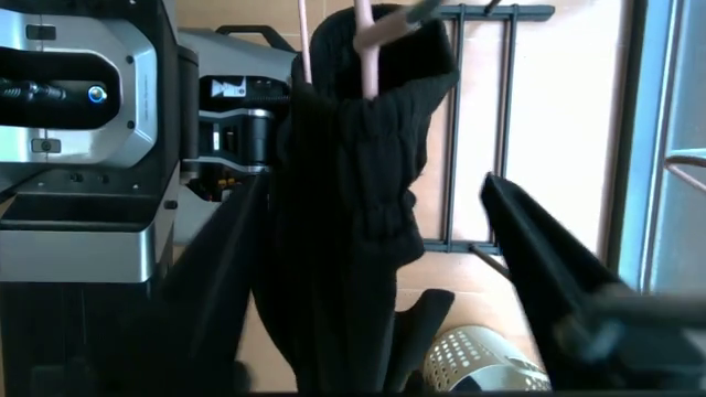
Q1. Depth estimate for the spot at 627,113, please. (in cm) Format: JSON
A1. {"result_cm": 111.2}

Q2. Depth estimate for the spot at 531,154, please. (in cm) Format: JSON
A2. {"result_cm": 115.3}

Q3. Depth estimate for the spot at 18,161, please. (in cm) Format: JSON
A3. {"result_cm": 32.4}

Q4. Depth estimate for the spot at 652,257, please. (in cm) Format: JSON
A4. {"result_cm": 114.0}

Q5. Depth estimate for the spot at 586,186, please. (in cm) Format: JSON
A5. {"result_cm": 115.1}

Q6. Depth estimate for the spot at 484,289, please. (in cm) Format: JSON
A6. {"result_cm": 120.8}

